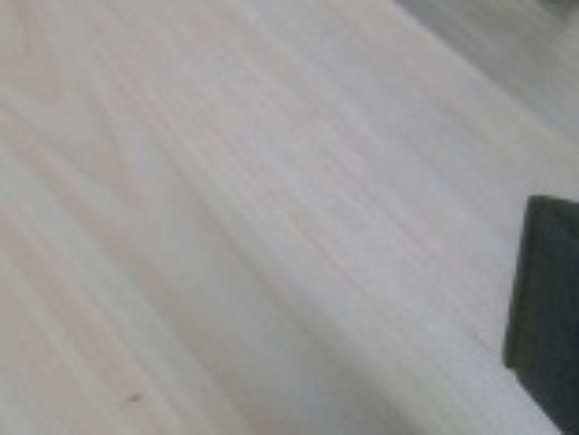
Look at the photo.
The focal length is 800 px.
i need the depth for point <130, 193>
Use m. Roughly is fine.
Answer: 0.17
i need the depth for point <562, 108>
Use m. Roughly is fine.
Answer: 0.18
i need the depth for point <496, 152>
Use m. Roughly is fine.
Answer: 0.17
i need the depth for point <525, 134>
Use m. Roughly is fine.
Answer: 0.17
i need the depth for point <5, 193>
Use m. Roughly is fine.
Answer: 0.17
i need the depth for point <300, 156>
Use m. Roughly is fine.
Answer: 0.17
